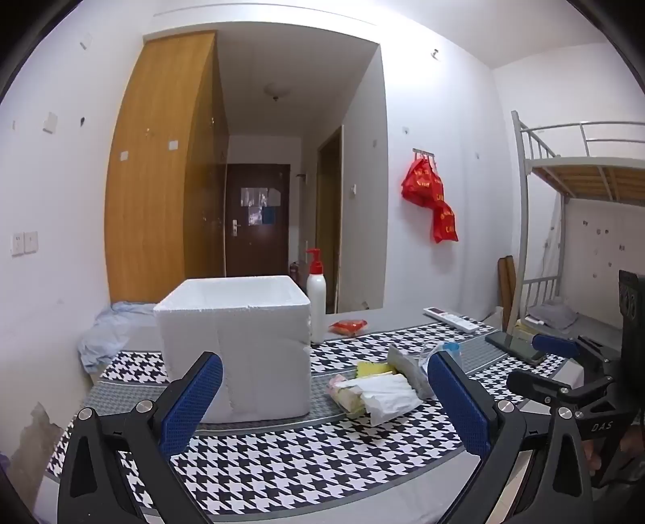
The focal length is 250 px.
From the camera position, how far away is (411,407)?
287mm

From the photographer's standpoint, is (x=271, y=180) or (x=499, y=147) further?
(x=271, y=180)

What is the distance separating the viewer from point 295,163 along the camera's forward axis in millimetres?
3740

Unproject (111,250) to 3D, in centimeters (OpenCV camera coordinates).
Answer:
(-133.1, -18.5, 112.1)

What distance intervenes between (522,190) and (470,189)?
0.680 m

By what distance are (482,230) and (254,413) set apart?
2.226 m

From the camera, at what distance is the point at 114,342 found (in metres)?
0.835

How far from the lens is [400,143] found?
4.734ft

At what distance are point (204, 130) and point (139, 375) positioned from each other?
1.912 metres

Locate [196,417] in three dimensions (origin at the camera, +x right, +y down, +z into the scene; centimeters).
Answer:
(-5.1, 5.5, 7.8)

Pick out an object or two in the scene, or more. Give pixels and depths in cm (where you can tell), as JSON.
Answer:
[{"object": "yellow sponge", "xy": [369, 369], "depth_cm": 38.9}, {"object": "white foam box", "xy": [236, 346], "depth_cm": 24.9}, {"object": "grey cloth", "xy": [407, 367], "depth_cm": 34.4}, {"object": "white tissue pack", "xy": [383, 393]}, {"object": "bunk bed", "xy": [572, 193]}]

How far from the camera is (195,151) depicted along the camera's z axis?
53.61 inches

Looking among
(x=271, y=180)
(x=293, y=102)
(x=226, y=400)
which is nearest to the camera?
(x=226, y=400)

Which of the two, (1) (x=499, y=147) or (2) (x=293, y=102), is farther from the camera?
(2) (x=293, y=102)

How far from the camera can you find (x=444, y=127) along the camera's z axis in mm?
1522

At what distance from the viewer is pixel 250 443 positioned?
0.782 feet

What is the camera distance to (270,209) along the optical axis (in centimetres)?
377.1

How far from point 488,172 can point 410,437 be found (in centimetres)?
236.3
